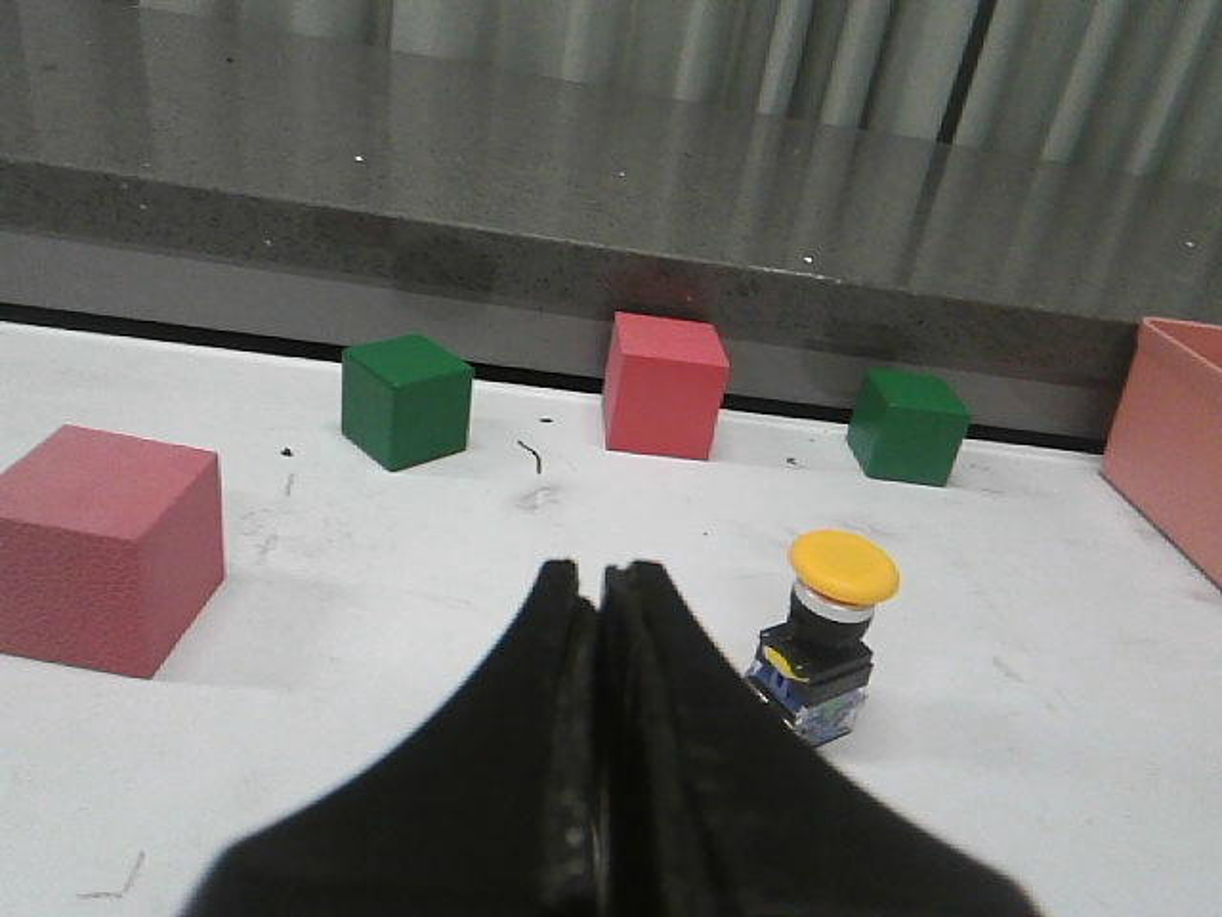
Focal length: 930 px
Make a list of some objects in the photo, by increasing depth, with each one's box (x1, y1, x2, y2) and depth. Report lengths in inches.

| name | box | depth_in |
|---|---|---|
| red block | [0, 426, 223, 678] | 11.9 |
| black bottle with yellow cap | [747, 529, 899, 745] | 13.1 |
| green block | [342, 334, 474, 470] | 18.0 |
| red block | [603, 313, 729, 458] | 19.9 |
| green block | [848, 369, 970, 485] | 20.9 |

